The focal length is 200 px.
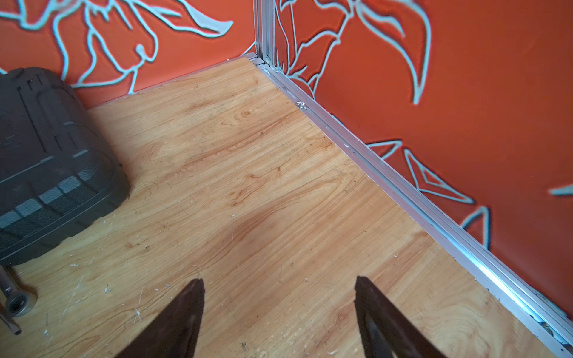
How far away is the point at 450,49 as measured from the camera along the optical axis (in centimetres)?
22.6

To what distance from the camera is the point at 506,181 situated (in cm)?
23.9

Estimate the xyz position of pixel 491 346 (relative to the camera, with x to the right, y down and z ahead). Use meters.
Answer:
(0.201, 0.153, 0.191)

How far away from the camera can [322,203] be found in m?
0.27

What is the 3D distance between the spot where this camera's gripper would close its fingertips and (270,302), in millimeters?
131

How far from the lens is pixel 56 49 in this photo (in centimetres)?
30.4

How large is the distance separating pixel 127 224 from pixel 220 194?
112 millimetres

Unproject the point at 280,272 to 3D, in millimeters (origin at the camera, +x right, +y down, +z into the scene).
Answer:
(-1, 100, 220)

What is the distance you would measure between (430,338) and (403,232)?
3.86 inches

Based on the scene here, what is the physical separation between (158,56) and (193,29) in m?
0.08

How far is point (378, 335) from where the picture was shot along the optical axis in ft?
0.26

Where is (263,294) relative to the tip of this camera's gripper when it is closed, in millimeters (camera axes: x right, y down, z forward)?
(-18, 65, 113)

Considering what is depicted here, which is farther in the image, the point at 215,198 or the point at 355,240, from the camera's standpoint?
the point at 215,198

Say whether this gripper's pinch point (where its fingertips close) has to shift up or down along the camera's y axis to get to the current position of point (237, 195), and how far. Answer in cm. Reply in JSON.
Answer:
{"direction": "up", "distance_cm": 2.5}

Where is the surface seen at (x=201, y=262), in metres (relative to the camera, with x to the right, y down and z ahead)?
(-0.088, 0.090, 0.223)

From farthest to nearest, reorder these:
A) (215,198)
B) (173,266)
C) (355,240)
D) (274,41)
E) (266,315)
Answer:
(274,41), (215,198), (355,240), (173,266), (266,315)

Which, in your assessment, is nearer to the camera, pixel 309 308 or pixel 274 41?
pixel 309 308

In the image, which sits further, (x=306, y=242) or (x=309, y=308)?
(x=306, y=242)

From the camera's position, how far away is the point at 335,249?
0.770 feet

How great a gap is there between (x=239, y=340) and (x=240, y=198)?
0.461ft

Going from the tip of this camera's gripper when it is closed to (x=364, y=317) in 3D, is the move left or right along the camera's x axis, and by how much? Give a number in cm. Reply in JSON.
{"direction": "right", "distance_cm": 3.8}

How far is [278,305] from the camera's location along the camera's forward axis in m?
0.20

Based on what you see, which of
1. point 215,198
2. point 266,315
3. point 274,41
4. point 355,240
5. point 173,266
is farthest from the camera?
point 274,41

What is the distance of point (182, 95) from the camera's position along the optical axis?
1.216 ft

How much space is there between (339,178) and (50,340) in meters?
0.34

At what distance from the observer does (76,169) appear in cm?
20.2

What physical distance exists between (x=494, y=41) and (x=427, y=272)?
0.23 metres
